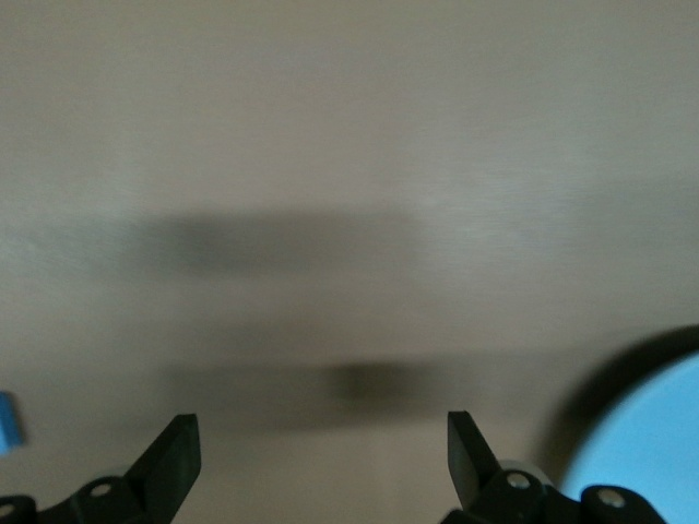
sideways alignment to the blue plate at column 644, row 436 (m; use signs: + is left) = -0.150
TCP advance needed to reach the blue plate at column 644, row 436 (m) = 0.030
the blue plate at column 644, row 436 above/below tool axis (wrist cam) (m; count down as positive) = 0.026
